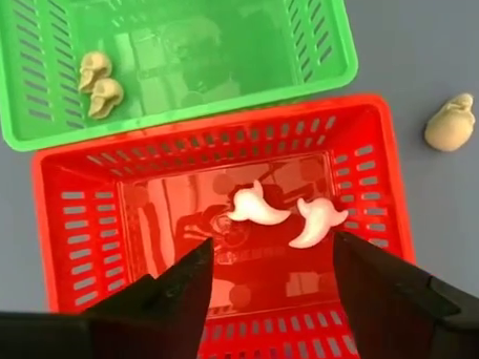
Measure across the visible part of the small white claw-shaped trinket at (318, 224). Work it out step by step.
True span ≈ 2.5 cm
Edges: (315, 243), (324, 198)
Apparent span = sqrt((324 - 315)^2 + (243 - 198)^2) = 46 px
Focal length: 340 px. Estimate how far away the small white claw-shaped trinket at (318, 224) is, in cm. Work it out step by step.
Distance from the camera = focal length * true span / apparent span = 340 * 2.5 / 46 = 18.5 cm
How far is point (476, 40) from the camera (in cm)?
19.2
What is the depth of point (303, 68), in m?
0.185
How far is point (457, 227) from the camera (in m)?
0.189
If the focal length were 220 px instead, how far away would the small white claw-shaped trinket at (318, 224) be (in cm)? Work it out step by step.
Distance from the camera = focal length * true span / apparent span = 220 * 2.5 / 46 = 12.0 cm
